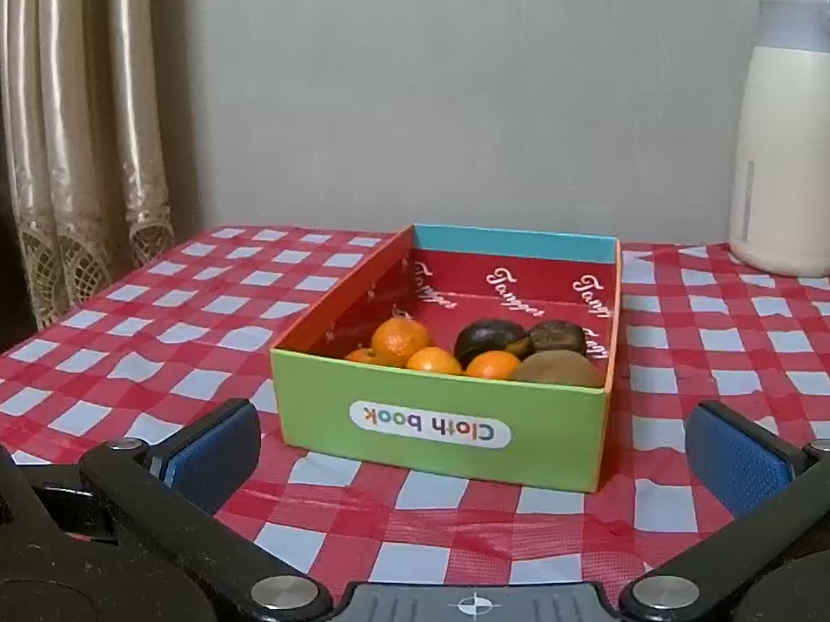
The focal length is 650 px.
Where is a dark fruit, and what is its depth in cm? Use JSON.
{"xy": [487, 336], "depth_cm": 37.7}
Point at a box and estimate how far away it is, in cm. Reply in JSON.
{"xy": [449, 277], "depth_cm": 52.6}
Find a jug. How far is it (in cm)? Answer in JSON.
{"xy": [797, 183], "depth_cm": 53.4}
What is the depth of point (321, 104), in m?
0.734
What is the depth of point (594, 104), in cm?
68.3
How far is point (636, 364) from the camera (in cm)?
41.7
